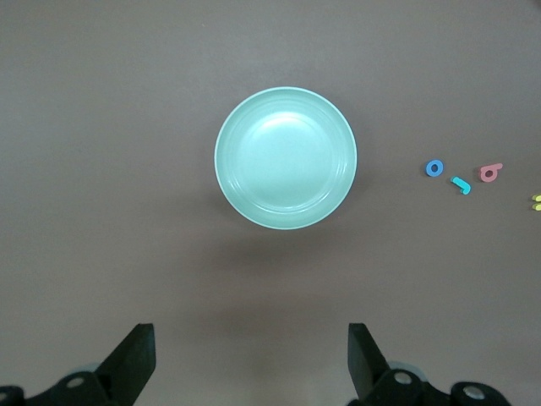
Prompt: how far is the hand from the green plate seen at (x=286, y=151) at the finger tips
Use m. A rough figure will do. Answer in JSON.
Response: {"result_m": 0.34}

